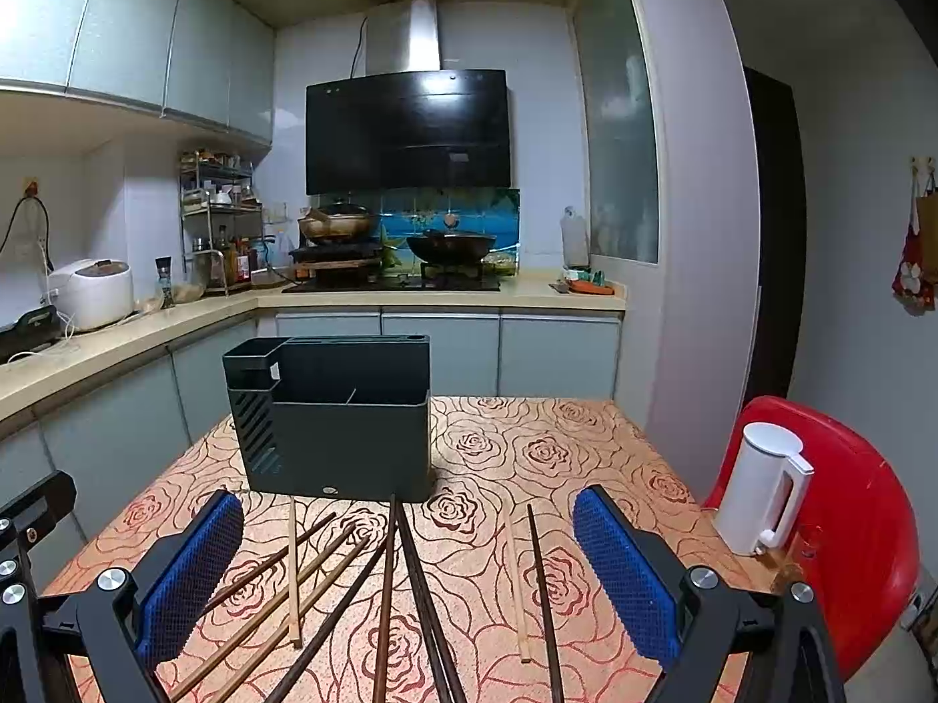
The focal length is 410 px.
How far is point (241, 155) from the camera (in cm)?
157.0
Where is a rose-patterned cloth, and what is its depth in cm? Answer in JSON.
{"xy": [502, 455], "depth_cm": 51.0}
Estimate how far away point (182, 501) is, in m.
0.42
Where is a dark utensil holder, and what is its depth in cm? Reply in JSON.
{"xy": [331, 415], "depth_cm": 39.6}
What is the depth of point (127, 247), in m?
1.10
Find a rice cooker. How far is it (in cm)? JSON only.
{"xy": [91, 292], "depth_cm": 90.3}
